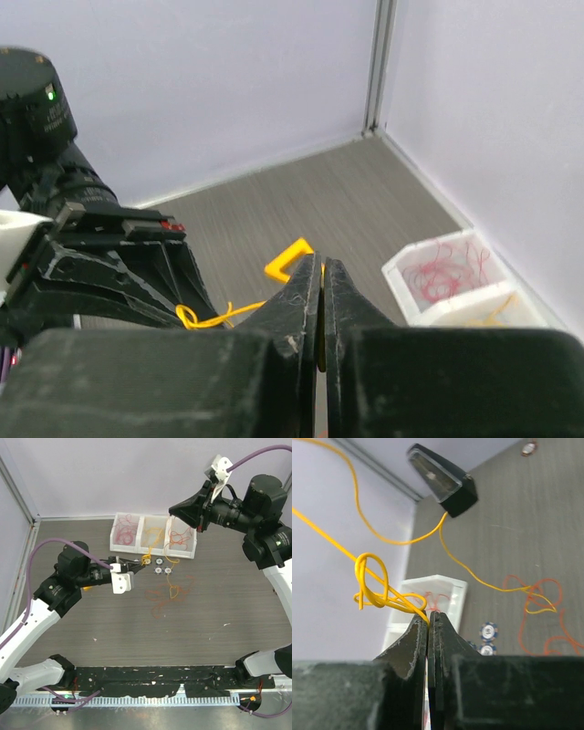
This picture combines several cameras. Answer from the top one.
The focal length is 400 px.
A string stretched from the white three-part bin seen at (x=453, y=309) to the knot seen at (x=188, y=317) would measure 43.3 cm.
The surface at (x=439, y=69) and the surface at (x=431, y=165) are 21.1 cm apart.
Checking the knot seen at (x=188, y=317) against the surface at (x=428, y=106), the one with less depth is the knot seen at (x=188, y=317).
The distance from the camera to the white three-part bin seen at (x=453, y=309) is 57.4 cm.
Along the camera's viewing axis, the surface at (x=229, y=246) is 77.3 cm out.
